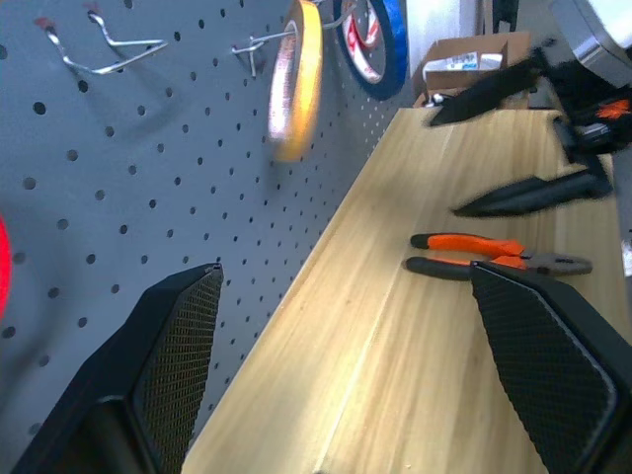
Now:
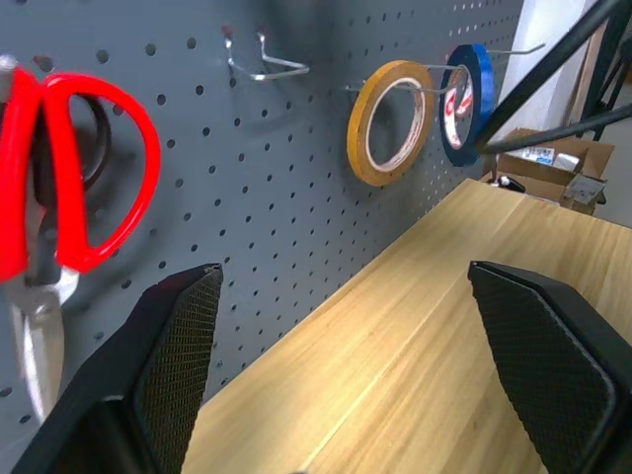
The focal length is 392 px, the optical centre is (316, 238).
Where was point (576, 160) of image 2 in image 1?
[499, 57]
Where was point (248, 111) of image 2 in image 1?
[119, 114]
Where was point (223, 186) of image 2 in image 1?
[123, 208]
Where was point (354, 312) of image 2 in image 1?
[324, 285]
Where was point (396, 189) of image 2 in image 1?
[329, 143]
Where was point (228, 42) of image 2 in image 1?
[54, 38]
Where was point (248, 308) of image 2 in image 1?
hidden
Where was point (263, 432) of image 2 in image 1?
[267, 443]
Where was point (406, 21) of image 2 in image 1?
out of view
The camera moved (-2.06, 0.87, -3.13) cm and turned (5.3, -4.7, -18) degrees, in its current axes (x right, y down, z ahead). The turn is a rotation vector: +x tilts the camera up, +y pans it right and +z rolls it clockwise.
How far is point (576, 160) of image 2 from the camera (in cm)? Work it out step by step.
In image 1: (499, 57)
Lens distortion: small
Without the rotation = (499, 57) rotated by (-5.3, 4.7, 18) degrees = (576, 162)
Parallax in y = 162 − 160 = 2 px, too small to triangulate
Depth ≈ 109.0 cm
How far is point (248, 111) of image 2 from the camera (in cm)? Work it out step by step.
In image 1: (119, 114)
Lens distortion: small
Without the rotation = (119, 114) rotated by (-5.3, 4.7, 18) degrees = (201, 110)
Parallax in x = 201 − 248 = -47 px
Pixels from centre = 201 − 316 = -115 px
Depth = (focal length × move right − pixels from centre × move ahead) / parallax = (392 × (-2.06) − (-115) × (-3.13)) / (-47) = (-807.52 − 359.95) / (-47) = -1167.47 / (-47) = 24.8 cm
